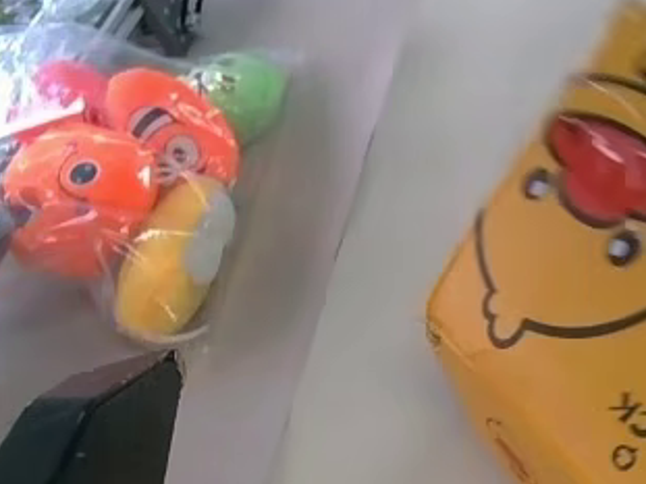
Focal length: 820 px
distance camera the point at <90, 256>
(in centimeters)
About 41.6 centimeters
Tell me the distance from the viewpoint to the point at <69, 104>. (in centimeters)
About 43.7 centimeters
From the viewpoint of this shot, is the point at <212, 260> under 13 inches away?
No
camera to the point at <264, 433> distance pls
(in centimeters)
About 35.8 centimeters
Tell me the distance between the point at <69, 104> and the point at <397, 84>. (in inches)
About 7.2 inches
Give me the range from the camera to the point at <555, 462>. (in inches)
About 8.9 inches
